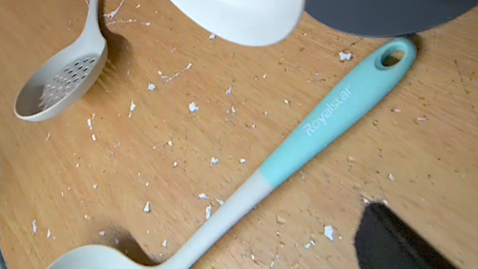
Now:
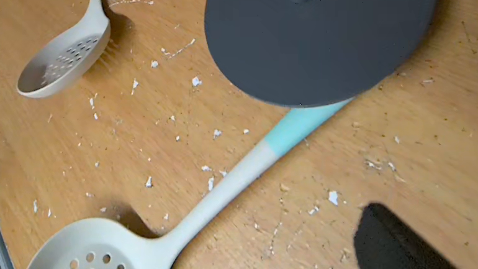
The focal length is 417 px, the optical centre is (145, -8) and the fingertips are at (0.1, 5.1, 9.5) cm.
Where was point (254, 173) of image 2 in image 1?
[250, 203]
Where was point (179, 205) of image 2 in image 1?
[177, 233]
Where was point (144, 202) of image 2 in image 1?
[142, 227]
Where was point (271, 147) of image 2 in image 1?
[267, 177]
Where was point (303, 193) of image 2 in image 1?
[299, 226]
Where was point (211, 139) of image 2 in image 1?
[208, 166]
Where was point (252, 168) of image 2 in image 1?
[249, 197]
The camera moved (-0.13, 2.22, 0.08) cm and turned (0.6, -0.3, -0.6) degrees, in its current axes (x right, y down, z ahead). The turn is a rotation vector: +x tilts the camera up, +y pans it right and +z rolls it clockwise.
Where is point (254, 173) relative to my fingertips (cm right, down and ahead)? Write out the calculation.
Match in image 1: (250, 203)
Lens distortion: small
Without the rotation = (250, 203) rotated by (-0.6, 0.3, 0.6) degrees = (251, 210)
Disparity in y = 210 - 173 = 37 px
Pixels from centre = 210 - (-8) = 218 px
Depth = (focal length * move down - pixels from centre * move ahead) / disparity = (417 * 2.22 - 218 * 0.08) / 37 = (925.74 - 17.44) / 37 = 908.3 / 37 = 24.5 cm
Right of the camera ~ 6.4 cm
Down from the camera ~ 10.0 cm
From the fingertips = (right, down, depth) - fingertips = (6.4, 10.0, 24.5) - (0.1, 5.1, 9.5) = (6.3, 4.9, 15.0) cm
If I closed now, would that point be between the fingertips? no
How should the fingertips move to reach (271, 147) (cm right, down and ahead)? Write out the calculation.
Match in image 1: (267, 177)
Lens distortion: small
Without the rotation = (267, 177) rotated by (-0.6, 0.3, 0.6) degrees = (268, 184)
Disparity in y = 184 - 147 = 37 px
Pixels from centre = 184 - (-8) = 192 px
Depth = (focal length * move down - pixels from centre * move ahead) / disparity = (417 * 2.22 - 192 * 0.08) / 37 = (925.74 - 15.36) / 37 = 910.38 / 37 = 24.6 cm
Right of the camera ~ 7.4 cm
Down from the camera ~ 8.5 cm
From the fingertips = (right, down, depth) - fingertips = (7.4, 8.5, 24.6) - (0.1, 5.1, 9.5) = (7.3, 3.4, 15.1) cm
If I closed now, would that point be between the fingertips? no
